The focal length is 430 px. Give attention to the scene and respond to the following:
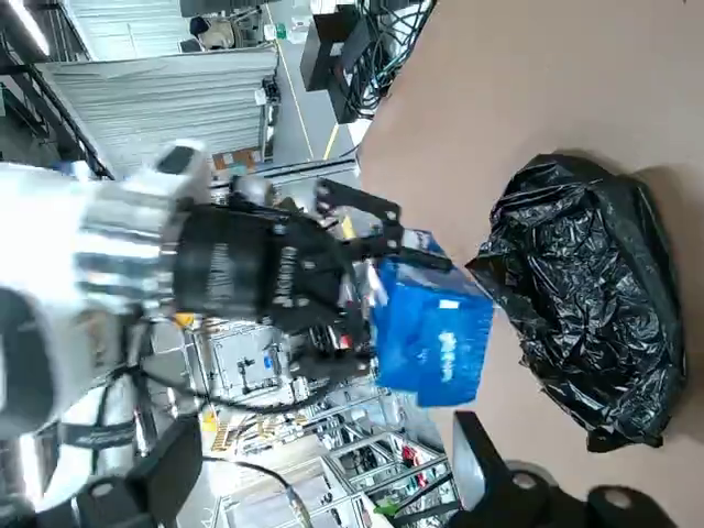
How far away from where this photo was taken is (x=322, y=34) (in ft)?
3.474

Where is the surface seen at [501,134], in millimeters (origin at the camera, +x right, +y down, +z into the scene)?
(234, -208, 672)

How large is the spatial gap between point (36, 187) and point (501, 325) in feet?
2.409

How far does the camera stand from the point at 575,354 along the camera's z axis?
0.635m

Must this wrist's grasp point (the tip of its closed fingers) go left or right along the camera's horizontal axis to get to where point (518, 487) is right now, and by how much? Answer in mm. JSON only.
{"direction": "right", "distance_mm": 44}

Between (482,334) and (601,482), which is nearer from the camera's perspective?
(482,334)

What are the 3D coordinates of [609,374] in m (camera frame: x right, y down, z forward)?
(0.345, 0.146, 0.569)

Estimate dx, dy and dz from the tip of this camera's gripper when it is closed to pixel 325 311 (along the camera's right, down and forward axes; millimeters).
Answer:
(-9, -26, 112)

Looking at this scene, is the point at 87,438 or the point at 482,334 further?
the point at 87,438

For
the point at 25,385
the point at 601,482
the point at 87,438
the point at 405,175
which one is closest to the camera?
the point at 25,385

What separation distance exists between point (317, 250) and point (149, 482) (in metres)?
0.169

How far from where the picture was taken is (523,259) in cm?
67.4

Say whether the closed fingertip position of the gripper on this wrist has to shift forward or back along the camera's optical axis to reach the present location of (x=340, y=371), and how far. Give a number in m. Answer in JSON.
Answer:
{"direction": "forward", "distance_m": 0.121}

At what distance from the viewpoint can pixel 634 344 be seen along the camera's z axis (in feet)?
1.738

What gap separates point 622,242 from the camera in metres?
0.449

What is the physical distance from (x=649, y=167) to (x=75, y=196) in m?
0.534

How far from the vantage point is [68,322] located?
24.1cm

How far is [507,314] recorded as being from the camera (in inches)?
27.30

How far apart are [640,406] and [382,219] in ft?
1.279

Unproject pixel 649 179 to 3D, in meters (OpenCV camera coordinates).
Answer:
(0.326, -0.095, 0.466)

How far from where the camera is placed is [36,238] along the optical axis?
22.3 cm

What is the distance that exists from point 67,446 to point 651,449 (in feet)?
2.132

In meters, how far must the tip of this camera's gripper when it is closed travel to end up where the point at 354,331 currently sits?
0.121

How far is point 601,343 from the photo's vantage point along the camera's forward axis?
580mm

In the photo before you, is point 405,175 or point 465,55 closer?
point 465,55

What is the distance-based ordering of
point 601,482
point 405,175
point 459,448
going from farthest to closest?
point 405,175 > point 601,482 > point 459,448

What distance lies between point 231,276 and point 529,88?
538mm
